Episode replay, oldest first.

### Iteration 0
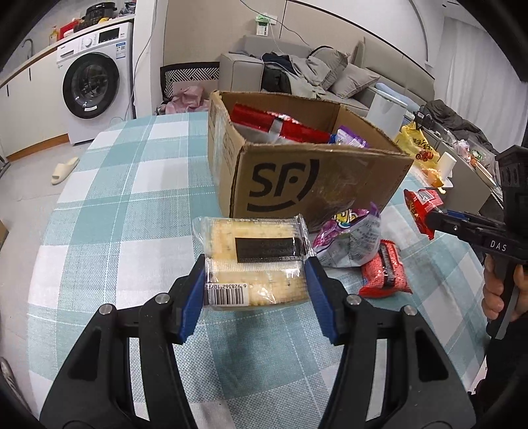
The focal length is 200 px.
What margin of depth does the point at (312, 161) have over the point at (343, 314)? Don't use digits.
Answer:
one hundred eighteen millimetres
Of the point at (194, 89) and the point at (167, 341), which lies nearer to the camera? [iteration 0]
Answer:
the point at (167, 341)

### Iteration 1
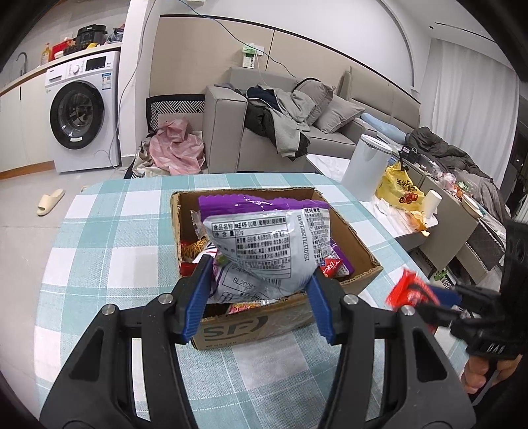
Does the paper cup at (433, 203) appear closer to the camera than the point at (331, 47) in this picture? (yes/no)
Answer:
yes
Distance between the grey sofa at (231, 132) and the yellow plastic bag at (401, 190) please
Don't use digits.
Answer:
one thousand two hundred fifty-two millimetres
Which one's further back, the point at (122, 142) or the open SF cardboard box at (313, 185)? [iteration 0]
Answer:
the point at (122, 142)
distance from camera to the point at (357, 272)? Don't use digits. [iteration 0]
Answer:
two hundred forty-eight millimetres
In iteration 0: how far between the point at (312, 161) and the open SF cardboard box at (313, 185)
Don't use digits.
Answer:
thirty-one millimetres
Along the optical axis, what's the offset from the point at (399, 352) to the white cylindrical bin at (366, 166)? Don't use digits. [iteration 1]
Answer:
eight hundred twenty-four millimetres
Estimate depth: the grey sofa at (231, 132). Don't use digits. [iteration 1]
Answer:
one thousand four hundred eighty-five millimetres
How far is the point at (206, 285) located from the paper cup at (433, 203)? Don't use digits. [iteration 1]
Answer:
one thousand four hundred nineteen millimetres
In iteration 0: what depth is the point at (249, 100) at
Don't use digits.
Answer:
three hundred fourteen millimetres
